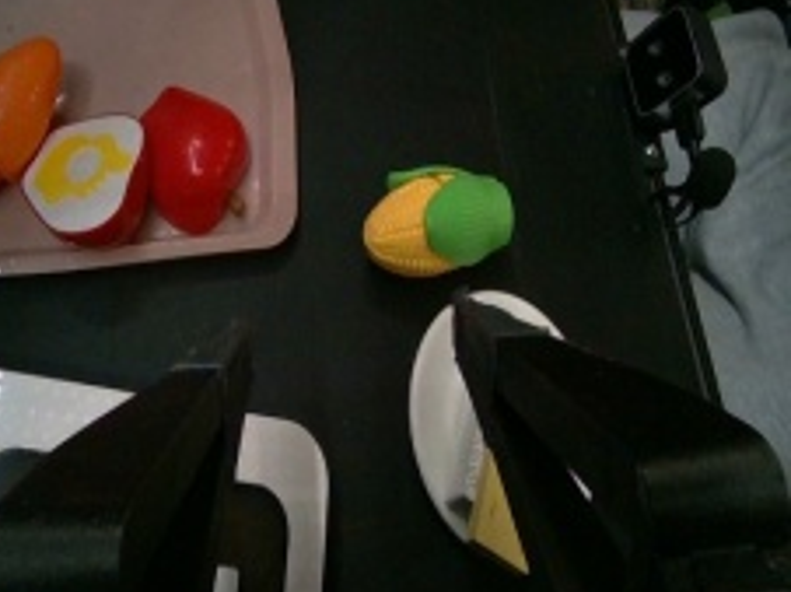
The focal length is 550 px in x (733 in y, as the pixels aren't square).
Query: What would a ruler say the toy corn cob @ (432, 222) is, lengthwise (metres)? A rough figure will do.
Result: approximately 0.08m
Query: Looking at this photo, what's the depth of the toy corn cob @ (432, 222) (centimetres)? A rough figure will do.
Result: approximately 27cm
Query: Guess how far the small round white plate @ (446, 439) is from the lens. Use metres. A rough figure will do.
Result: approximately 0.28m
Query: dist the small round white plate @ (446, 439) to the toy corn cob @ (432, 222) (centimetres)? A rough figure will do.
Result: approximately 8cm
